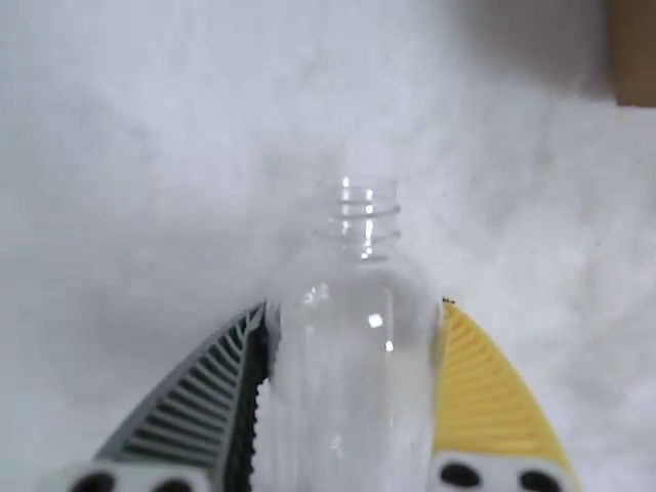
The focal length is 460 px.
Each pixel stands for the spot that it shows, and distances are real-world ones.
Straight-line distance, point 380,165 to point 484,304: 5 cm.
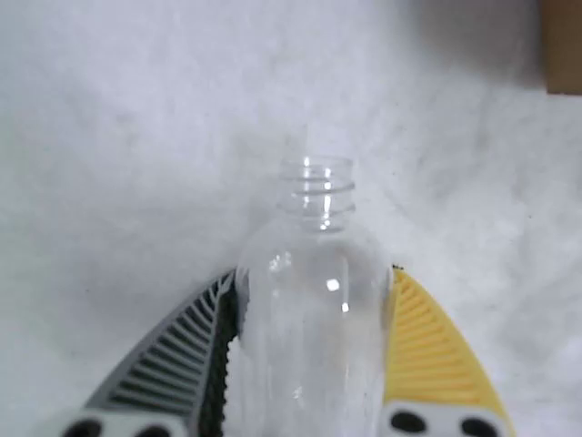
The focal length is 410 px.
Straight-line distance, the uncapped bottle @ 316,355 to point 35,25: 13 cm.
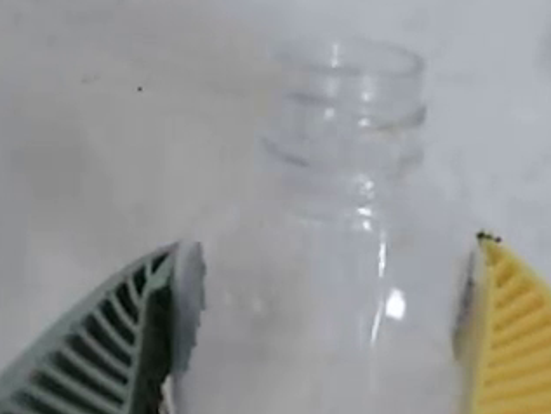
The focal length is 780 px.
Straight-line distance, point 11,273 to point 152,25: 6 cm.
